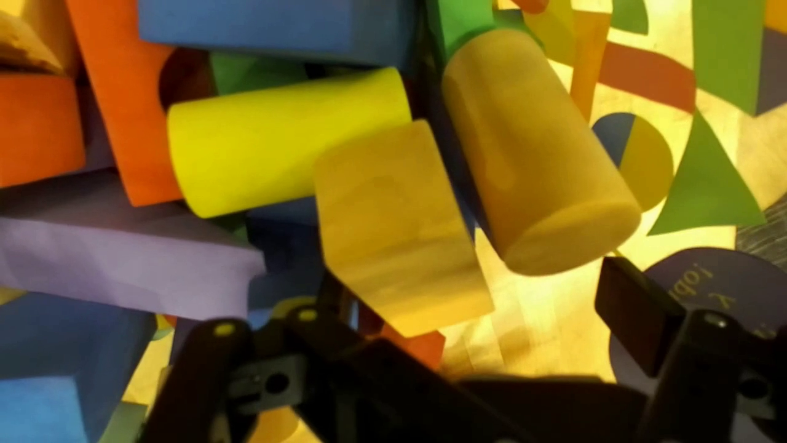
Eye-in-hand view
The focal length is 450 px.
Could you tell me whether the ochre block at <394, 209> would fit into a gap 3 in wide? yep
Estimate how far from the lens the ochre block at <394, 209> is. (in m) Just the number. 0.123
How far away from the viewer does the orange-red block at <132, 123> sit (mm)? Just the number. 156
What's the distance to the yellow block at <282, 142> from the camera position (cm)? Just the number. 13.7
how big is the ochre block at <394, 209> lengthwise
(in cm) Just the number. 7.0
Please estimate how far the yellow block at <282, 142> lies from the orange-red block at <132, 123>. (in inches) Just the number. 2.4
